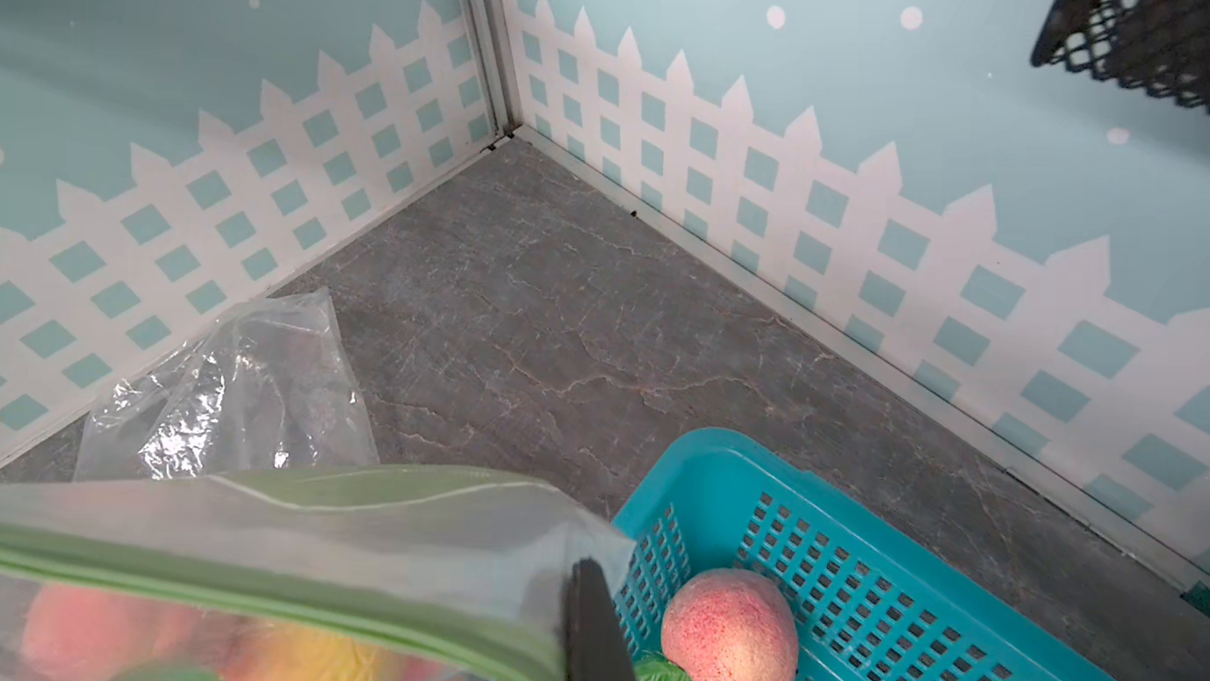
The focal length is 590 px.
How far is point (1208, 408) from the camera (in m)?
0.332
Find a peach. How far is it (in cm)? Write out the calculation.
Pixel: (726, 632)
Opposite edges: (690, 678), (789, 608)
Span in the image = √((789 − 690)² + (678 − 608)²) = 121 px
Real span ≈ 6.3 cm
Distance = focal length × real span ÷ span in the image = 590 × 6.3 ÷ 121 = 30.7 cm
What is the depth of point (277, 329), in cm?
48.6
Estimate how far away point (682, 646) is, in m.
0.314
